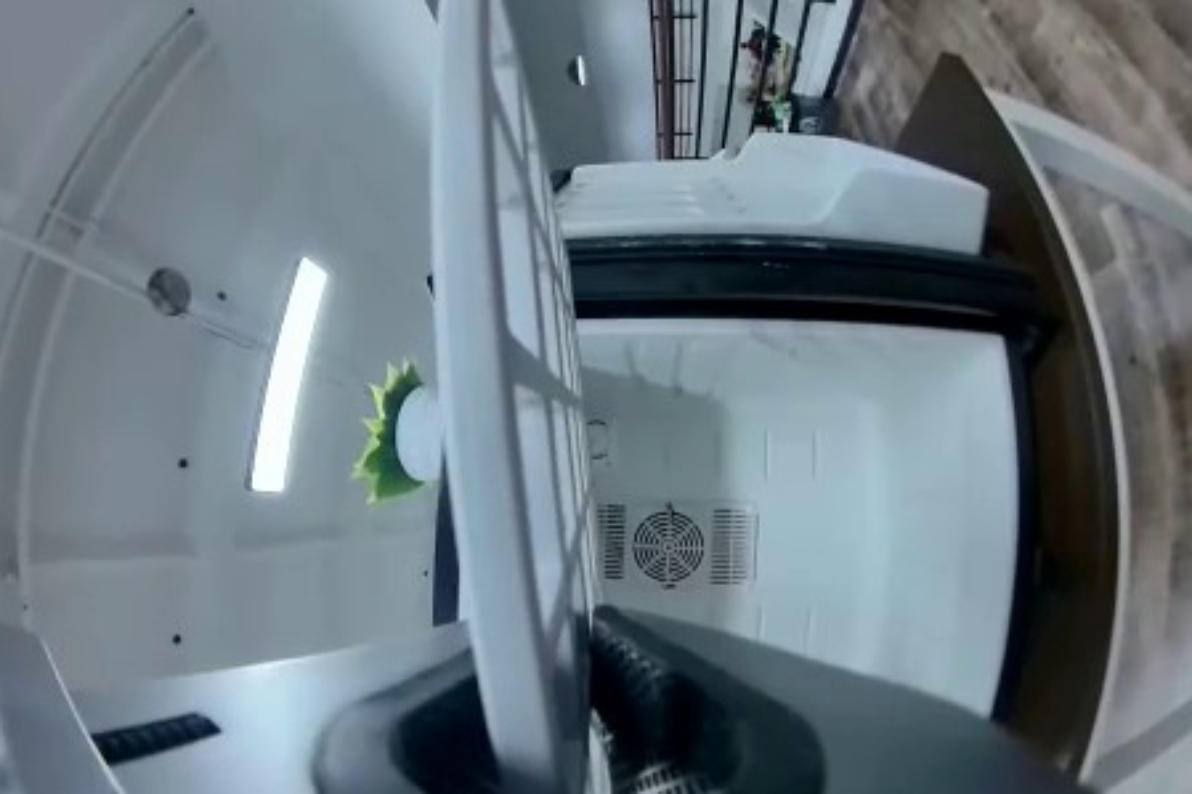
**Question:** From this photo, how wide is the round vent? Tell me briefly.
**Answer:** Probably around 82 mm.

